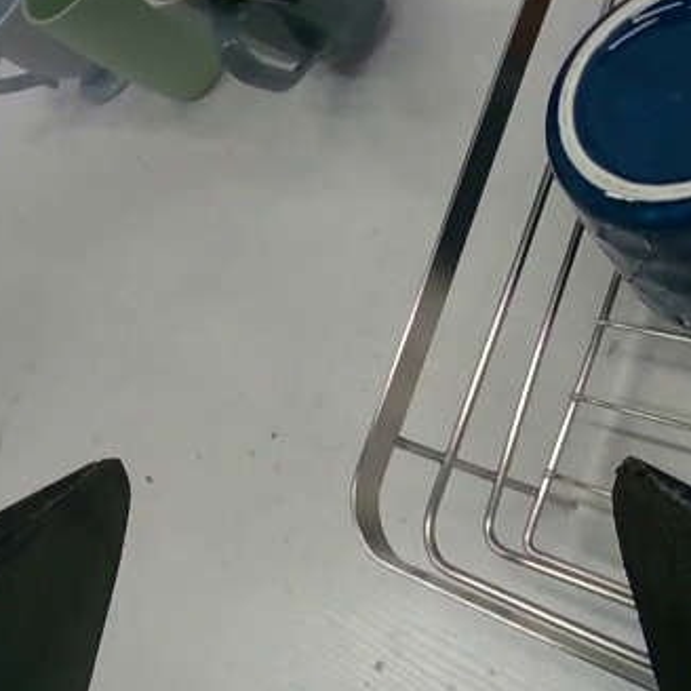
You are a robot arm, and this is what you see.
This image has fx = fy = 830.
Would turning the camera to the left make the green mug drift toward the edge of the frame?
No
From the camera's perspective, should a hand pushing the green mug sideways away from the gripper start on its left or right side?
Right
